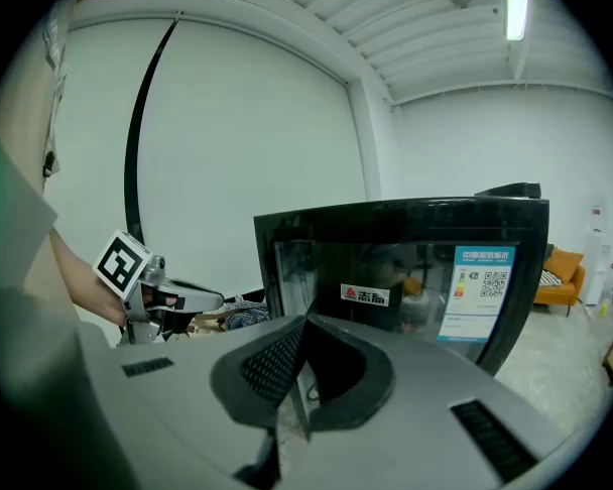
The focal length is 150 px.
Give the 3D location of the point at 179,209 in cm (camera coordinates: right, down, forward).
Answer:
(-59.7, -16.6, 58.6)

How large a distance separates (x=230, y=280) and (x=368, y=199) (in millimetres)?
1394

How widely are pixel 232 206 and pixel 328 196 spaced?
704mm

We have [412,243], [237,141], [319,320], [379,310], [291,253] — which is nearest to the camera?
[319,320]

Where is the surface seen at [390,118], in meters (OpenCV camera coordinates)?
(1.198, -1.797, 1.609)

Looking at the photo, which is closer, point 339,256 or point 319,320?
point 319,320

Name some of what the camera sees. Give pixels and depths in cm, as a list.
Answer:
- door [417,280]: 13.1 cm

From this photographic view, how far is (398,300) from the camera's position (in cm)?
14.1

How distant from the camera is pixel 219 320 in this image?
0.631 meters

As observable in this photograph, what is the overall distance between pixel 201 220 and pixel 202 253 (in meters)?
0.166

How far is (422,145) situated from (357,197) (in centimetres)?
153.5

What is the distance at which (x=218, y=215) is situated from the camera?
2.305 ft

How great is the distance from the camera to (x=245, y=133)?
2.329 feet

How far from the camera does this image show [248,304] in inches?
25.59

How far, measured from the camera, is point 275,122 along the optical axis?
80.7 centimetres

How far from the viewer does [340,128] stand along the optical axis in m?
1.170

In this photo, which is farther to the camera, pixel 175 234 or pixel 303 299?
pixel 175 234

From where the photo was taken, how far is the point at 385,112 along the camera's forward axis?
4.901 ft
